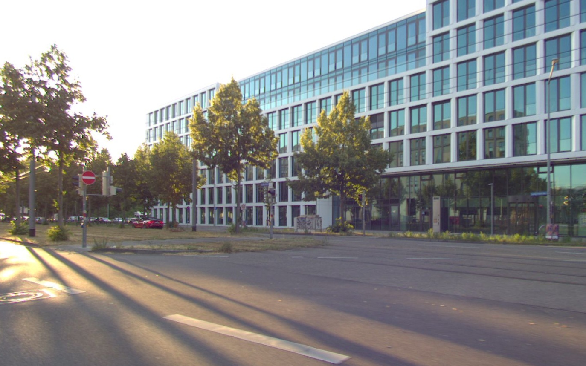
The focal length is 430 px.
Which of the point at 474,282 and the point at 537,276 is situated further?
the point at 537,276

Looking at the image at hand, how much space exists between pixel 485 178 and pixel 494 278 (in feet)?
159

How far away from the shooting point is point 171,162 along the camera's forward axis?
3612cm

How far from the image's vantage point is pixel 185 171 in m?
35.1

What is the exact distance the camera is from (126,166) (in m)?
44.3

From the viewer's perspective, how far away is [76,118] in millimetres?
21086

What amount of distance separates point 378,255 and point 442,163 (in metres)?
32.5

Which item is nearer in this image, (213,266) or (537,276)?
(537,276)

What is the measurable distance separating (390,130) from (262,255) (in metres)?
37.7

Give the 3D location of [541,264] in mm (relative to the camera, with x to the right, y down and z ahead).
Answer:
(6814, 2173, 11559)

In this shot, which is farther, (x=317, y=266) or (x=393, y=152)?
(x=393, y=152)

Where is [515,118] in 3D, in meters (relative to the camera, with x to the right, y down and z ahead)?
(20.09, -5.62, 38.60)

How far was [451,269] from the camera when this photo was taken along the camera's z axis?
10.3 meters

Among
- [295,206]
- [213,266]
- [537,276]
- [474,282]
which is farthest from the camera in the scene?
[295,206]

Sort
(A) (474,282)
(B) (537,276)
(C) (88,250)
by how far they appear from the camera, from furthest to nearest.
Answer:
(C) (88,250), (B) (537,276), (A) (474,282)

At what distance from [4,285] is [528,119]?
1573 inches

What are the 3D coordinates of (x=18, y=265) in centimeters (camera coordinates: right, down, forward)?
(-836, 244, 1290)

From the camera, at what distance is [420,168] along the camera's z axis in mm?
45075

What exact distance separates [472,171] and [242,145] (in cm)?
2626

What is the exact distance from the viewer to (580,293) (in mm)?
7039

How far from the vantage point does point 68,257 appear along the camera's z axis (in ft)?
49.5

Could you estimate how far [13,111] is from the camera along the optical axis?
21.4 meters

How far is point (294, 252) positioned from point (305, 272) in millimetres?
5411
